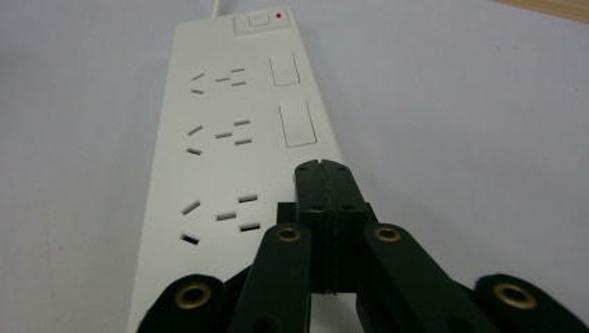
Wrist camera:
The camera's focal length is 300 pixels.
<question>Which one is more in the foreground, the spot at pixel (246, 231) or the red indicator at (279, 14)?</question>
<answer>The spot at pixel (246, 231) is the nearer one.</answer>
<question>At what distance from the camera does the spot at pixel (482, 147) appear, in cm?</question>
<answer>15.6 cm, roughly.</answer>
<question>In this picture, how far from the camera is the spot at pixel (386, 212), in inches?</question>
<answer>I'd say 5.4 in.</answer>
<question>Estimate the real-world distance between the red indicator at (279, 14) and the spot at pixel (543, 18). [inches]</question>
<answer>approx 7.7 in</answer>
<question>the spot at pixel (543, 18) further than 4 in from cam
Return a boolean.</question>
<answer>True</answer>
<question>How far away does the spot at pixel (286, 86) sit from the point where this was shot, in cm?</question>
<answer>Close to 16.1 cm.</answer>
